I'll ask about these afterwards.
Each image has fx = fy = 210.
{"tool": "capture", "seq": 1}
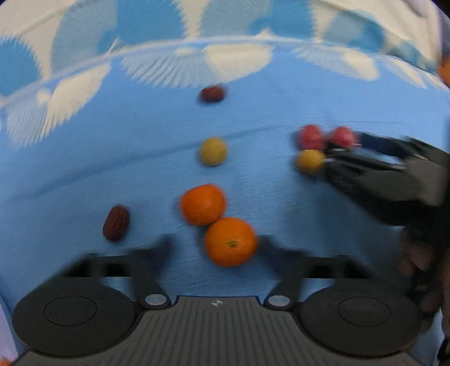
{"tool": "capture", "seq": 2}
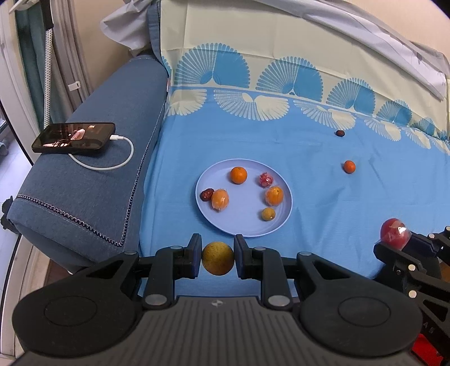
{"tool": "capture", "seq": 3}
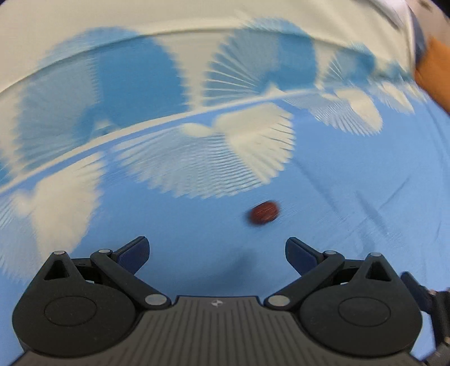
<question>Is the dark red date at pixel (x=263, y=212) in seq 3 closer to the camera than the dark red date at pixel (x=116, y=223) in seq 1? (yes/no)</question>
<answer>no</answer>
